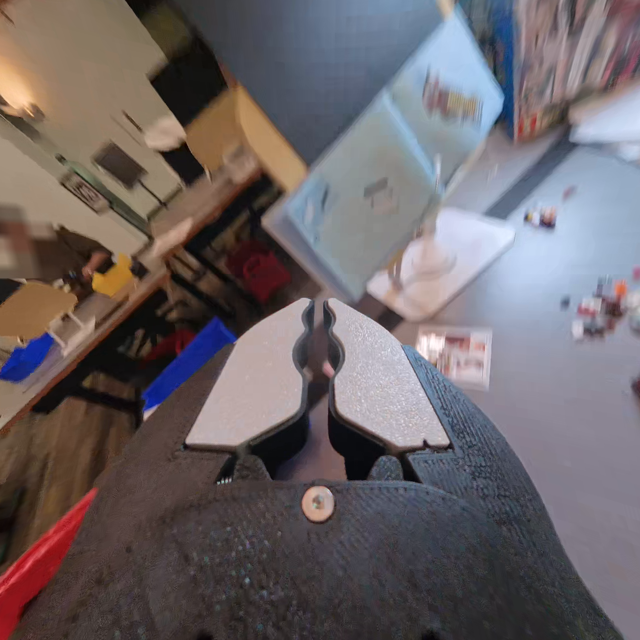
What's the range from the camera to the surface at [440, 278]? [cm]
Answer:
45.2 cm
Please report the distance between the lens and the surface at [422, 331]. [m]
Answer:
0.419 m
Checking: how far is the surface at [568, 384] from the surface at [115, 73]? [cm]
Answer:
692.8 cm
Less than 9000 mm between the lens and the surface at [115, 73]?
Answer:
yep
